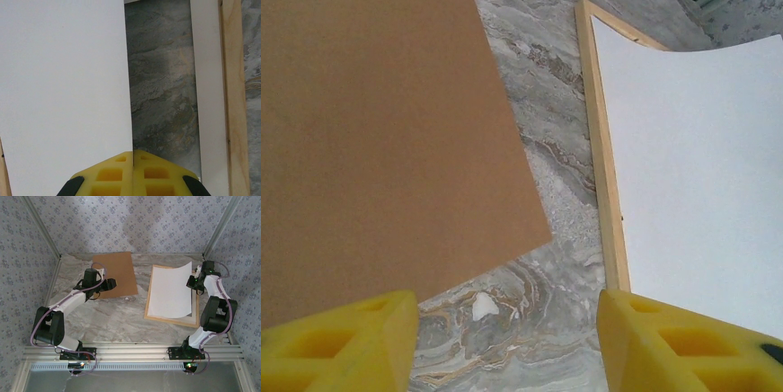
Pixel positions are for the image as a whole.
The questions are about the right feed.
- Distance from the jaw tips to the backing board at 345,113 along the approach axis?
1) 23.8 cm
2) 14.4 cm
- 2)
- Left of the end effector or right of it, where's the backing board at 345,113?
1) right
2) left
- 2)
